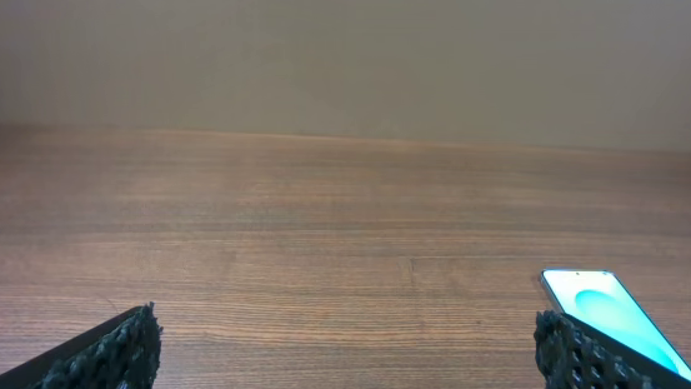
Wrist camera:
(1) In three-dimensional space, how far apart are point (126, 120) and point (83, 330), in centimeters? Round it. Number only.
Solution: 41
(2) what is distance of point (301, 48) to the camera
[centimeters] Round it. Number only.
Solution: 57
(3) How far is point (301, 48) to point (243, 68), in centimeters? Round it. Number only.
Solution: 9
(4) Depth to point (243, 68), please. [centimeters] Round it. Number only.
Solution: 58
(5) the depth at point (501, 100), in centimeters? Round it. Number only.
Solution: 61
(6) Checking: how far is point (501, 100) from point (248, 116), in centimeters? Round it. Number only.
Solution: 39
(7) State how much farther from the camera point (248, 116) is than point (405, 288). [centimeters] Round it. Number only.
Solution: 27
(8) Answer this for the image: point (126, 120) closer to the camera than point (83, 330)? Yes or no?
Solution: no
